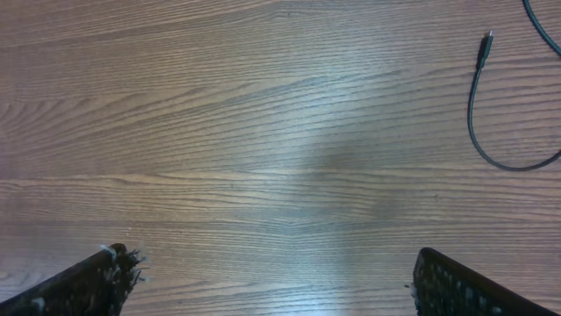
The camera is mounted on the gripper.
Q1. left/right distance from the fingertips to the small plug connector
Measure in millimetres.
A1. right 242

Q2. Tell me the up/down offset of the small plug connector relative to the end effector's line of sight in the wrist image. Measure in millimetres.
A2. up 59

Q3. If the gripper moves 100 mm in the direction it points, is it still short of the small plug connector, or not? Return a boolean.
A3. True

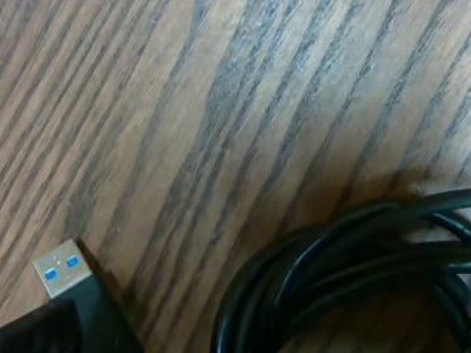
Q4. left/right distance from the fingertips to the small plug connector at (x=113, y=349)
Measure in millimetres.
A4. left 44

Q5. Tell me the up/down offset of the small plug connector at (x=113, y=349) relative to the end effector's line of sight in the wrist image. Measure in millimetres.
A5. down 18

